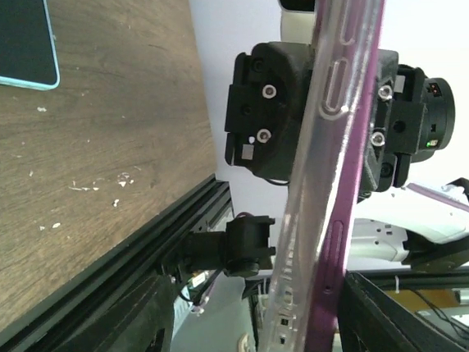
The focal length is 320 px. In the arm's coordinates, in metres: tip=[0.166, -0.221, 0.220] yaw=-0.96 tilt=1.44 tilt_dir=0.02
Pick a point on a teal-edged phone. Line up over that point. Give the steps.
Teal-edged phone: pixel (20, 29)
Spot straight below the gripper: left of the picture
Offset right in the picture ≈ 0.016 m
Offset up in the picture ≈ 0.217 m
Picture right, in the arm's axes = (cos(yaw), sin(yaw)) = (cos(-0.96), sin(-0.96)) = (0.574, -0.819)
Picture up, in the arm's axes = (-sin(yaw), cos(yaw)) = (0.819, 0.574)
Move = offset right × picture right + offset up × picture up = 0.016 × (0.574, -0.819) + 0.217 × (0.819, 0.574) = (0.187, 0.111) m
Target = tip + move = (0.166, -0.221) + (0.187, 0.111) = (0.353, -0.110) m
Distance to move = √(0.187² + 0.111²) = 0.217 m
Lined up already (within 0.02 m)? 0.217 ≥ 0.02, so no
